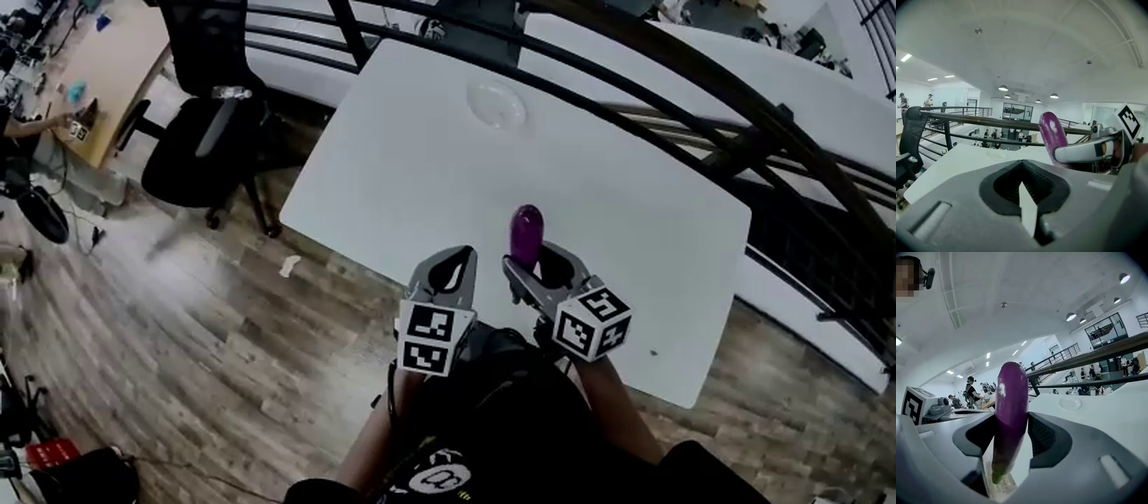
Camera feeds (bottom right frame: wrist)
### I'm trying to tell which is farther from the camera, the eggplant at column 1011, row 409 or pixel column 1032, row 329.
The farther one is pixel column 1032, row 329.

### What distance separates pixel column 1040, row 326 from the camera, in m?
It's 3.255 m away.

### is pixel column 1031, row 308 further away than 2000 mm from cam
yes

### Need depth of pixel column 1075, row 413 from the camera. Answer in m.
The depth is 0.350 m.

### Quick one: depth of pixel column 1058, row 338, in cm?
Estimated at 448.2 cm.

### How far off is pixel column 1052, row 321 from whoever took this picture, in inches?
I'd say 139.8 in.

